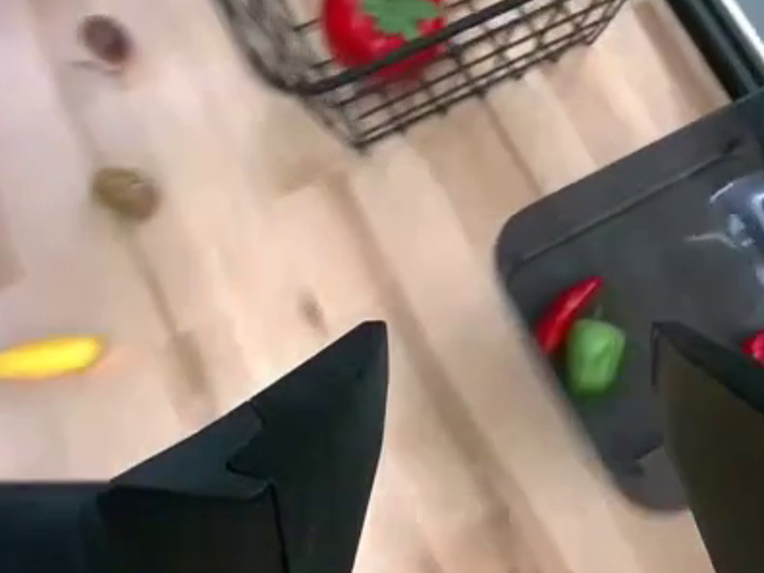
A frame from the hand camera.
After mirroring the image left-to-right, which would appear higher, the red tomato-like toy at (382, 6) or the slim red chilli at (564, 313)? the red tomato-like toy
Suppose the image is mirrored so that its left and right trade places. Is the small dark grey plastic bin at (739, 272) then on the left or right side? left
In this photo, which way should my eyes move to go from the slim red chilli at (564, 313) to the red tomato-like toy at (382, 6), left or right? left
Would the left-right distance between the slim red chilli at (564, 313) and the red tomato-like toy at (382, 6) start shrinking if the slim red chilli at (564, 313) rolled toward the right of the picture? no
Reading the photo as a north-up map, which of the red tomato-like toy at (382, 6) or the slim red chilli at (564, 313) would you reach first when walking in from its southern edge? the slim red chilli
